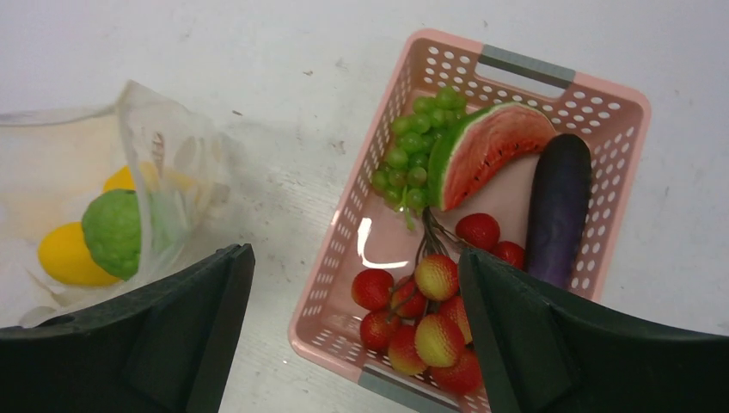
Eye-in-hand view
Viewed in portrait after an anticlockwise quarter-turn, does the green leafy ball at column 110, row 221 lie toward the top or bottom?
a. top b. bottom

b

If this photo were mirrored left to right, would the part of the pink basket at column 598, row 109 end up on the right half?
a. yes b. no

b

